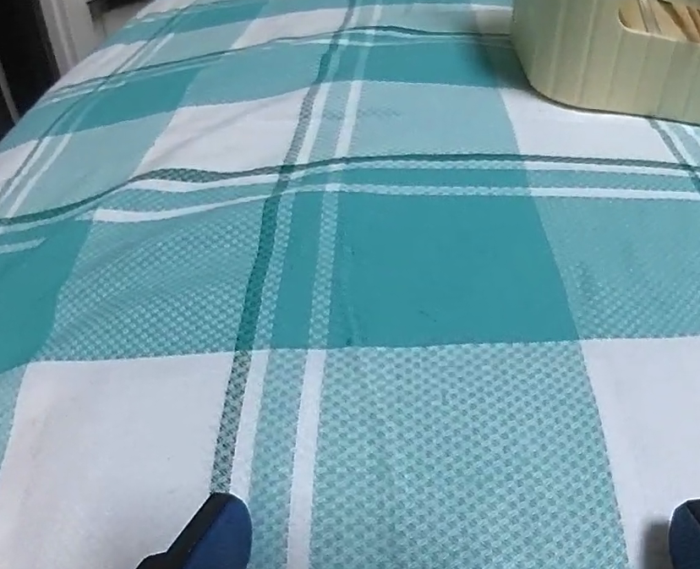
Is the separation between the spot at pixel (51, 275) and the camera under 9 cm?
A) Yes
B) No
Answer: B)
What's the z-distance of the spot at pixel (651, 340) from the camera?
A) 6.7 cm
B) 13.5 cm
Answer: B)
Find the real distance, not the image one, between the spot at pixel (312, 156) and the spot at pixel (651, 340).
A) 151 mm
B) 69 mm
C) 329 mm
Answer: A)
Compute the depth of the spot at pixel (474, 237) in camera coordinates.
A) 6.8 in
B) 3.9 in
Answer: A)
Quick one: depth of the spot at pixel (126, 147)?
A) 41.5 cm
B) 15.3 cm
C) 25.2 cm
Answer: C)
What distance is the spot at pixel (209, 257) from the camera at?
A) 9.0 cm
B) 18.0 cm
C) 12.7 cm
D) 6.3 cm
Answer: B)
